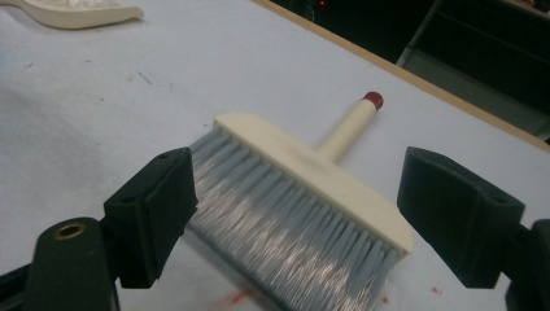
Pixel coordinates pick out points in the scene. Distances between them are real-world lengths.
<question>How far is it from the spot at 414,195 over to the spot at 437,39?</question>
<answer>164.0 centimeters</answer>
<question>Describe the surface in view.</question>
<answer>It is a table with a white covering that has some stains and marks on it.</answer>
<question>How much farther into the scene does the red-tipped handle at pixel 353,122 lie than the spot at 165,134?</question>
<answer>4.3 centimeters</answer>
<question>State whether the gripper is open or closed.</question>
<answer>It is open.</answer>
<question>closer to camera: the spot at 112,188 or the spot at 437,39?</question>
<answer>the spot at 112,188</answer>
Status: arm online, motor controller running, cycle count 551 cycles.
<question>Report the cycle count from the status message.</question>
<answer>The cycle count is 551 cycles.</answer>
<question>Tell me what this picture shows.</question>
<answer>A cream-coloured brush with grey bristles lies on a white surface between the dark jaws of a gripper, with part of a cream-coloured dustpan-like object at the top left.</answer>
<question>Could you work out the distance between the spot at 165,134 and the red-tipped handle at pixel 353,122?</question>
<answer>16.3 centimeters</answer>
